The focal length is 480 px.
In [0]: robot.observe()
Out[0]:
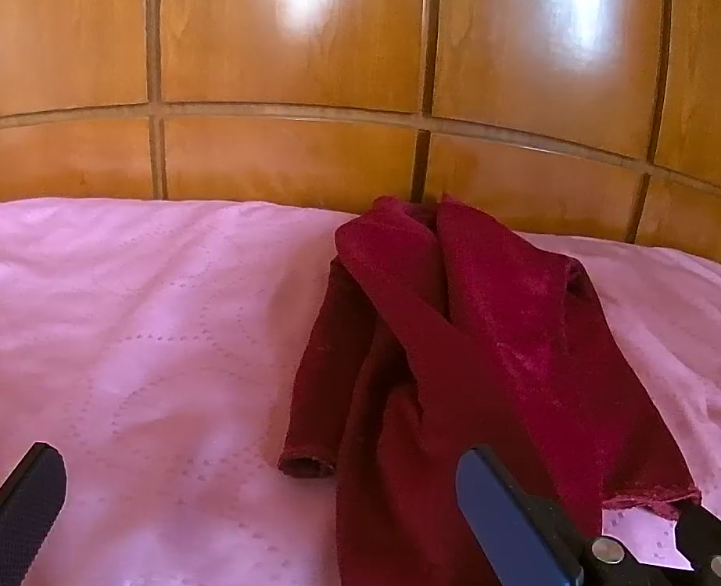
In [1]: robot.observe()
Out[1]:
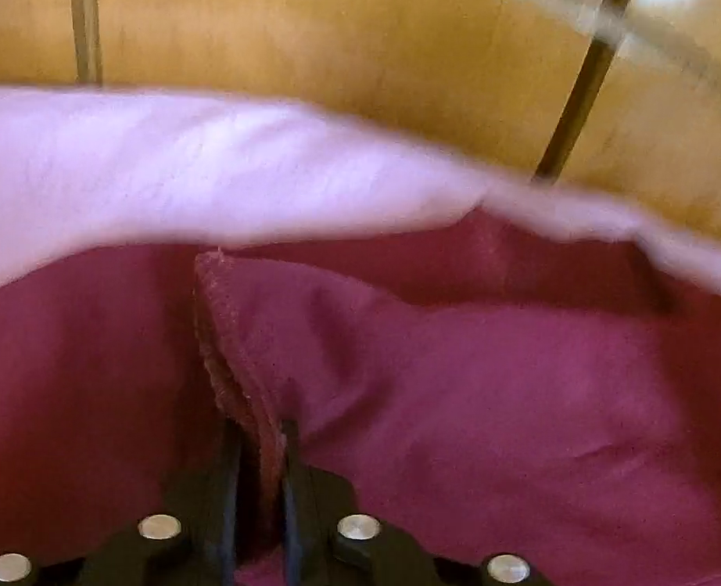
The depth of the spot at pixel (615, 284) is 8.7 inches.
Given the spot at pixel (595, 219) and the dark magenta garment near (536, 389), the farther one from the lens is the spot at pixel (595, 219).
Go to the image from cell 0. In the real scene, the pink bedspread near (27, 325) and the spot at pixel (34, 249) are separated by 6.5 inches, point to point.
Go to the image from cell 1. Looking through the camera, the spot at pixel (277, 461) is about 3.8 inches away.
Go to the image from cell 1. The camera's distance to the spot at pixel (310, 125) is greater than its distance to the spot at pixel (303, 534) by 8.2 inches.
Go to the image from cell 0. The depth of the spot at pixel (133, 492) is 8.5 inches.
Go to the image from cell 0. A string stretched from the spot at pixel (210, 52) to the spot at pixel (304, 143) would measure 7.0 inches.
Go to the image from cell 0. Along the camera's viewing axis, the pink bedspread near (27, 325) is 13.0 inches out.
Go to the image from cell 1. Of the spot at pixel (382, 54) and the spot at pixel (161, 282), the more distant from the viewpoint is the spot at pixel (382, 54).
